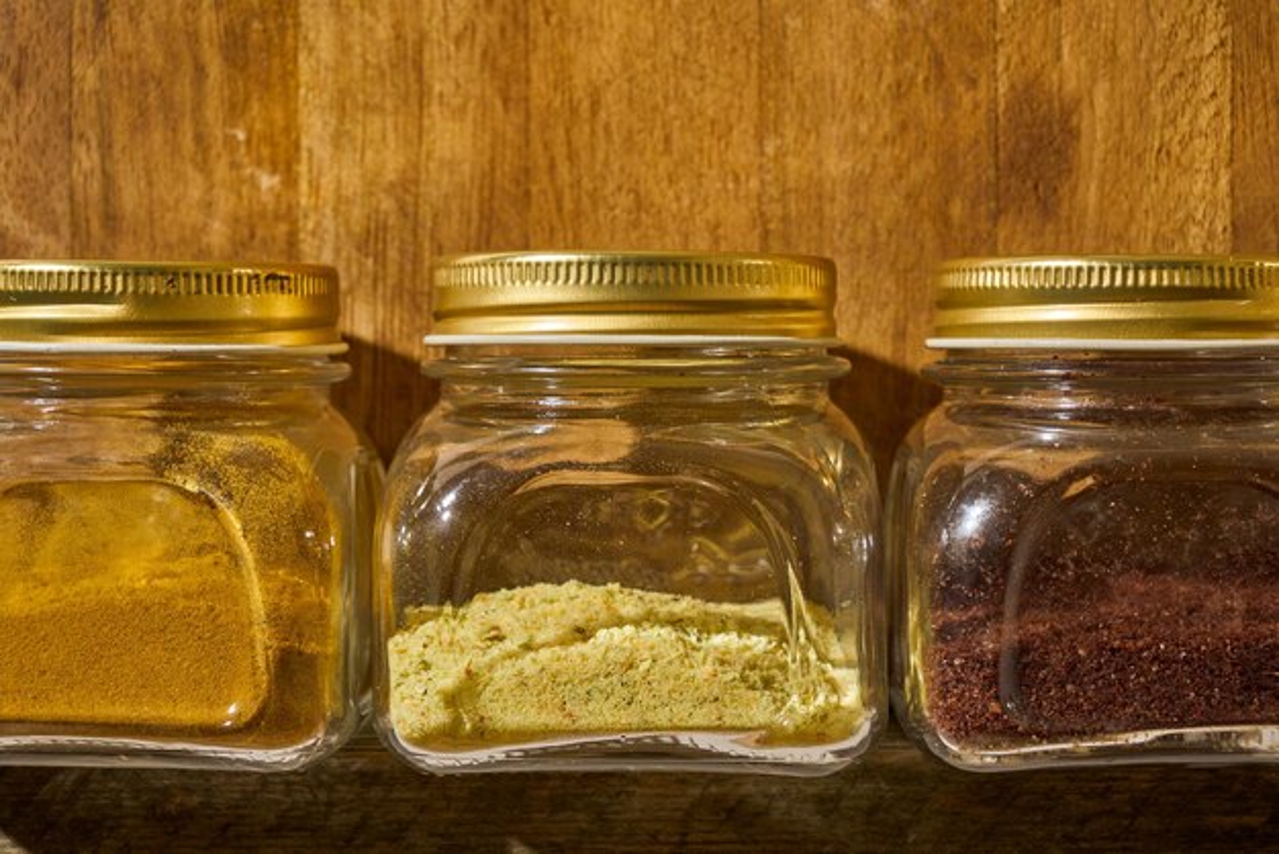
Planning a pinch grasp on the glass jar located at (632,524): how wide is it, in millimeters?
84

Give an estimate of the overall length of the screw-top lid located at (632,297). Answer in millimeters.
67

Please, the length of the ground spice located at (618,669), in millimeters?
78

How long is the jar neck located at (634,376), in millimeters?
73

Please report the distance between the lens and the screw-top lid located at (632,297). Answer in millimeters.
400

